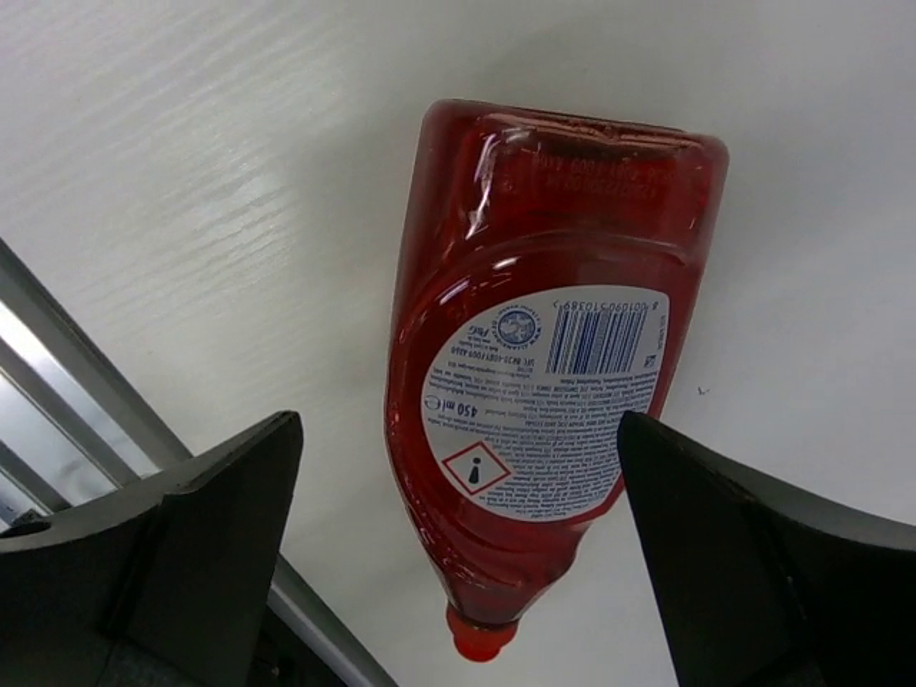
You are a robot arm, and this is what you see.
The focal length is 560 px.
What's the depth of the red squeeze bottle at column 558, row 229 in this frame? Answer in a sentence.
The range from the camera to the red squeeze bottle at column 558, row 229 is 14.1 centimeters.

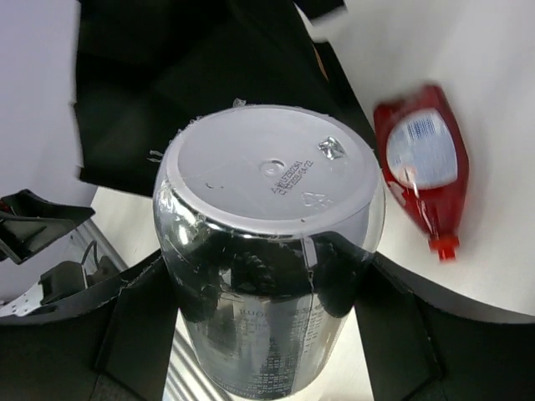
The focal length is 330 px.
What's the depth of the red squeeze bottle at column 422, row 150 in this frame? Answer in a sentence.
The range from the camera to the red squeeze bottle at column 422, row 150 is 36.8 centimeters.

